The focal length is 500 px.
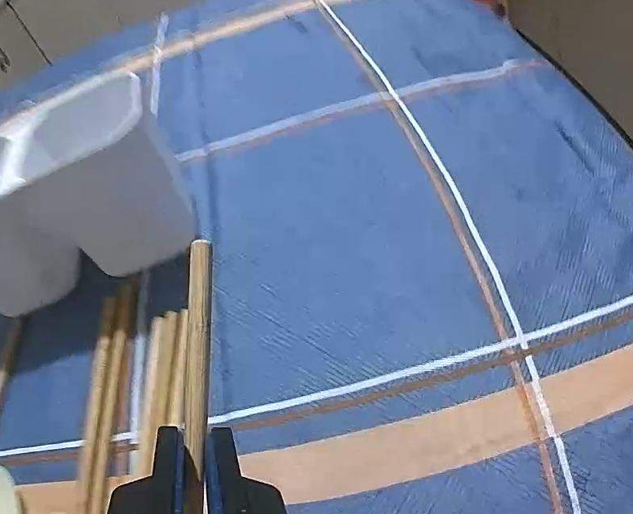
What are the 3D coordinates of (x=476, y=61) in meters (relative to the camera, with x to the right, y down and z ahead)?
(0.130, -0.149, 0.347)

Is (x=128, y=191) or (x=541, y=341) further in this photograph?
(x=128, y=191)

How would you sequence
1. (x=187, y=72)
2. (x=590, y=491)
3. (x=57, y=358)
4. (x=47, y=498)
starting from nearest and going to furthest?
(x=590, y=491) < (x=47, y=498) < (x=57, y=358) < (x=187, y=72)

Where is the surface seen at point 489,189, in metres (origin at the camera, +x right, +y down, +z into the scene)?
(0.098, -0.039, 0.264)

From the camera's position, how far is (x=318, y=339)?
226mm

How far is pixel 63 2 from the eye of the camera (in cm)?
172.2

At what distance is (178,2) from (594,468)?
220.3 centimetres

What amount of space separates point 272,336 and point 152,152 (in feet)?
0.350

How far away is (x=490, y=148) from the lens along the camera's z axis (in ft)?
0.930

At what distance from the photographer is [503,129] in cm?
29.2

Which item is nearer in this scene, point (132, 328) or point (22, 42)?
point (132, 328)

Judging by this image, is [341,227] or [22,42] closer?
[341,227]

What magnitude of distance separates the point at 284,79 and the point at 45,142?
0.199 metres

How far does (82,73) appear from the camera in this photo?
50.3cm

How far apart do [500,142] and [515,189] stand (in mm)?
41

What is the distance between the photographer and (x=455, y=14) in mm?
401

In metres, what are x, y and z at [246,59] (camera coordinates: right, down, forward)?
(-0.054, -0.178, 0.417)

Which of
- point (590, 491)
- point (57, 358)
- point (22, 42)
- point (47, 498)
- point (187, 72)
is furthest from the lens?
point (22, 42)

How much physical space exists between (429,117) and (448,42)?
0.108 meters

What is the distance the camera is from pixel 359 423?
196mm

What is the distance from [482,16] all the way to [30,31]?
2.096 m

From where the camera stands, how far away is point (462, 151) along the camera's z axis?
286 millimetres

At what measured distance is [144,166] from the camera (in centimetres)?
22.5
